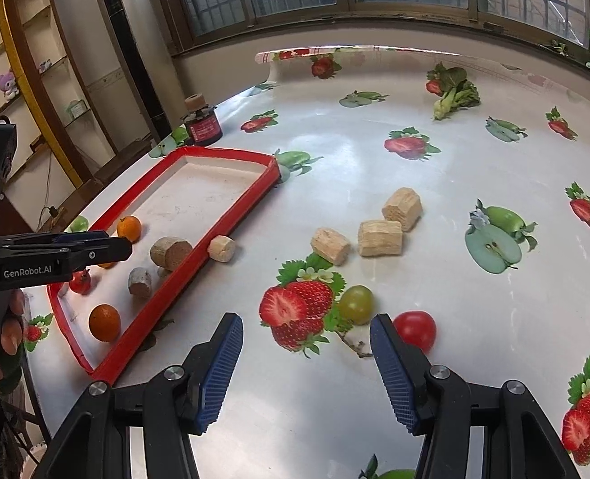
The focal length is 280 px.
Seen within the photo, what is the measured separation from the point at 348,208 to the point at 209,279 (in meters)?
0.152

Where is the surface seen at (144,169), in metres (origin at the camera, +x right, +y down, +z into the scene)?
(-0.270, -0.126, 0.432)

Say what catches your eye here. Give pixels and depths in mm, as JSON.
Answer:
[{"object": "red tomato", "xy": [80, 282], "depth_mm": 255}, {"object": "red-rimmed white tray", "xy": [226, 219], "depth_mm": 261}, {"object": "green vegetable", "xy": [455, 95], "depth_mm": 377}, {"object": "fruit-print cloth", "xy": [513, 342], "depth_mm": 147}, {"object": "green tomato", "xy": [356, 304], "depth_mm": 181}]

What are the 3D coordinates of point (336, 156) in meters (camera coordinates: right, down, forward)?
(0.052, -0.105, 0.339)

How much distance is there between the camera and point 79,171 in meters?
1.572

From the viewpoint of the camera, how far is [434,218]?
24.0cm

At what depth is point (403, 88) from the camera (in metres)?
0.469

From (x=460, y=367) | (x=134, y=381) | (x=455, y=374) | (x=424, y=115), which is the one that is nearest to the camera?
(x=455, y=374)

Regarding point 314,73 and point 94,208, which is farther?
point 314,73

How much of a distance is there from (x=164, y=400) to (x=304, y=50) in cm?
61.9

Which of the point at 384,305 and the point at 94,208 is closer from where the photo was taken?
the point at 384,305

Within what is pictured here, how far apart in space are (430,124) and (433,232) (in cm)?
23.0

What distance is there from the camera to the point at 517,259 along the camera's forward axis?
7.45 inches

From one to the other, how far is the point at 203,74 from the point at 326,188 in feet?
6.464

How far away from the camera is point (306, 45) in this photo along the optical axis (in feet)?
3.976

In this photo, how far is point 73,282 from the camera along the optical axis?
9.94 inches

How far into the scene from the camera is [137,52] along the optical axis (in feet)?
4.289

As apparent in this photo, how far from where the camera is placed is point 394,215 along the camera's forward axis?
234mm
